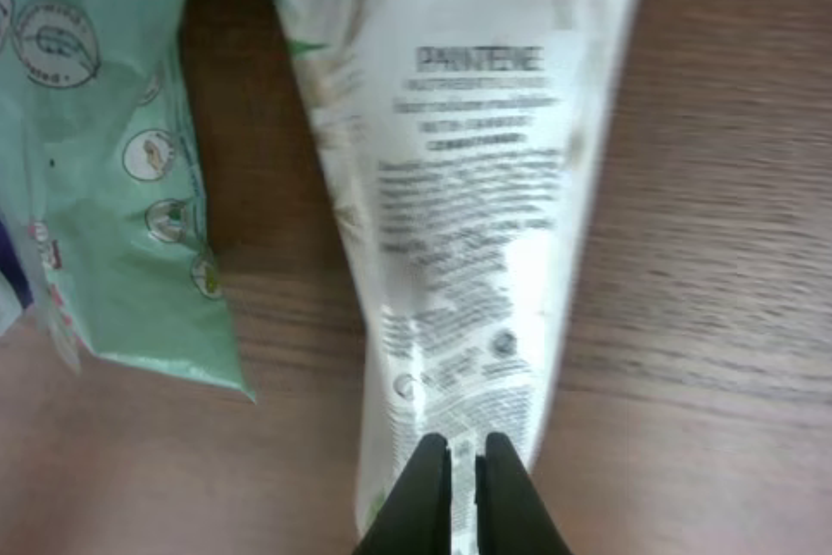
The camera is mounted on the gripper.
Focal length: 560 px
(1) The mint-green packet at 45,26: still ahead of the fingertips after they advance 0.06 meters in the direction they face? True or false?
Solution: False.
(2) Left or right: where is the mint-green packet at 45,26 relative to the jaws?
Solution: left
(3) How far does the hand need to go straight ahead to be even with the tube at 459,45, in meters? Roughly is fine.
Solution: 0.05
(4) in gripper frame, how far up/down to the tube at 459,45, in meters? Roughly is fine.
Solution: up 0.06
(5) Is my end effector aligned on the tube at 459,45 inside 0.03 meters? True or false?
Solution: False.
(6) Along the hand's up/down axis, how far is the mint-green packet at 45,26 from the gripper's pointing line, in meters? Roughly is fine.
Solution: up 0.07
